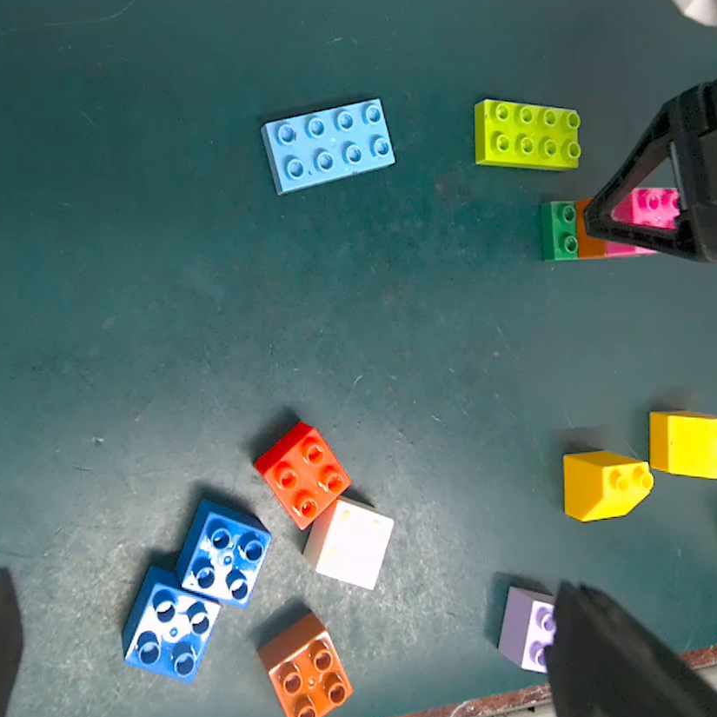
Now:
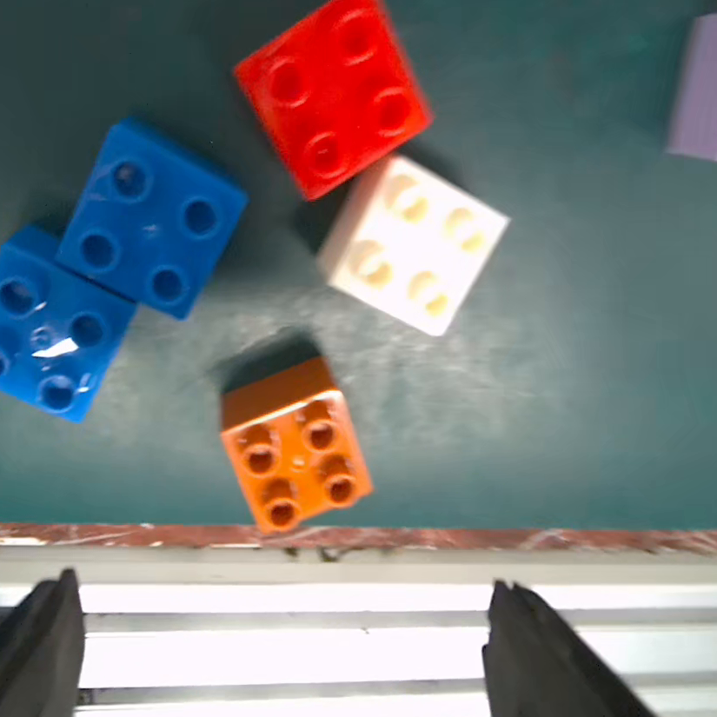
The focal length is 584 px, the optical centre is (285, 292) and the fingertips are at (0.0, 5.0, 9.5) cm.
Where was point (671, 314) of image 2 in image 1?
[491, 547]
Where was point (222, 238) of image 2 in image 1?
[262, 559]
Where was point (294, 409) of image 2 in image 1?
[305, 648]
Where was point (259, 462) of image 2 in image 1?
[291, 685]
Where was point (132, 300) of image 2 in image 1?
[220, 601]
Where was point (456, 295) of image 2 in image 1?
[378, 562]
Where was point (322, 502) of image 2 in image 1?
[328, 704]
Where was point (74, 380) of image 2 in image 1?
[192, 654]
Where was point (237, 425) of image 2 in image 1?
[276, 665]
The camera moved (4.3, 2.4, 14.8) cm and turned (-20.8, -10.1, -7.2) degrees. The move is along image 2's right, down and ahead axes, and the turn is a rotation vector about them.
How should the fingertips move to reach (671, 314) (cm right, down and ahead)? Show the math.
Same point in image 1: (491, 547)
Lens distortion: small
With the camera's turn undone = (491, 547) rotated by (20.8, 10.1, 7.2) degrees = (569, 359)
Disparity in x = 569 - 671 = -102 px
Pixels from centre = 569 - 285 = 284 px
Depth = (focal length * move right - pixels from centre * move ahead) / disparity = (584 * 4.3 - 284 * 14.8) / (-102) = (2511.2 - 4203.2) / (-102) = -1692 / (-102) = 16.6 cm
Right of the camera = (x - centre x) * depth / focal length = (671 - 285) * 16.6 / 584 = 11.0 cm
Down from the camera = (y - centre y) * depth / focal length = (314 - 292) * 16.6 / 584 = 0.6 cm
From the fingertips = (right, down, depth) - fingertips = (11.0, 0.6, 16.6) - (0.0, 5.0, 9.5) = (11.0, -4.4, 7.1) cm
Between the fingers? no
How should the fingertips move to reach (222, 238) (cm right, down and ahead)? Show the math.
Same point in image 1: (262, 559)
Lens distortion: small
With the camera's turn undone = (262, 559) rotated by (20.8, 10.1, 7.2) degrees = (346, 333)
Disparity in x = 346 - 222 = 124 px
Pixels from centre = 346 - 285 = 61 px
Depth = (focal length * move right - pixels from centre * move ahead) / disparity = (584 * 4.3 - 61 * 14.8) / 124 = (2511.2 - 902.8) / 124 = 1608.4 / 124 = 13.0 cm
Right of the camera = (x - centre x) * depth / focal length = (222 - 285) * 13.0 / 584 = -1.4 cm
Down from the camera = (y - centre y) * depth / focal length = (238 - 292) * 13.0 / 584 = -1.2 cm
From the fingertips = (right, down, depth) - fingertips = (-1.4, -1.2, 13.0) - (0.0, 5.0, 9.5) = (-1.4, -6.2, 3.5) cm
Between the fingers? no
